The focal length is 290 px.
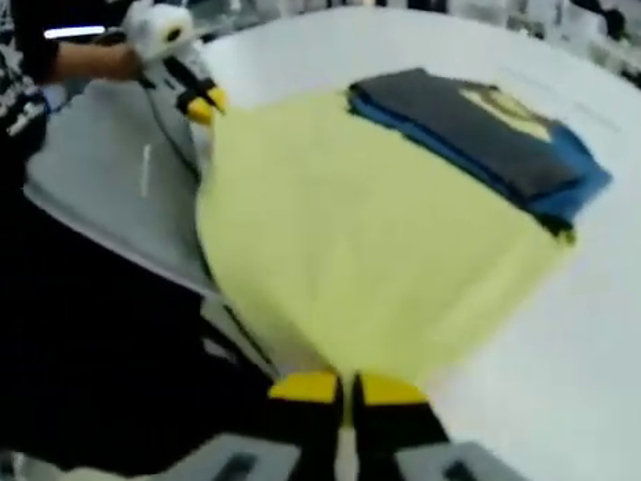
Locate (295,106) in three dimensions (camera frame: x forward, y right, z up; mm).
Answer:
(359, -36, 179)

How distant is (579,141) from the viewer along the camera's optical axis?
23.5cm

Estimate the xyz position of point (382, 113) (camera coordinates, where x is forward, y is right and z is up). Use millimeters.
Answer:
(310, 71, 148)

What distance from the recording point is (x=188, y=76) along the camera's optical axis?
288 millimetres

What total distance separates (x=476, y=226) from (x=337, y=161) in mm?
130

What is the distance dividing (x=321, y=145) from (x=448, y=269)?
17.7cm

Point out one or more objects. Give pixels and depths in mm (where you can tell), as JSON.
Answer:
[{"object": "black printed shirt", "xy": [2, 72]}, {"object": "yellow garment", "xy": [359, 237]}, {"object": "folded dark cloth", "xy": [484, 141], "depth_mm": 250}]

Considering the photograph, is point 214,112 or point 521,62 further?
point 521,62

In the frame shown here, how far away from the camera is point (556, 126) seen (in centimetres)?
26.0

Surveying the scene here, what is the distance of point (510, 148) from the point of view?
0.23 metres

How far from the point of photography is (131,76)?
28.9cm

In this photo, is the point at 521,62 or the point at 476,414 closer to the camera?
the point at 476,414

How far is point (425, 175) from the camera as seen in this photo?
0.22 metres

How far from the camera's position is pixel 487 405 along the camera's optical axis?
0.12m

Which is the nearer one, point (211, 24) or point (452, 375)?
point (452, 375)

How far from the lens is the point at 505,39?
2.043 feet

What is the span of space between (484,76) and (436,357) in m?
0.50

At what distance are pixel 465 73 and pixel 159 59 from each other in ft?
1.57
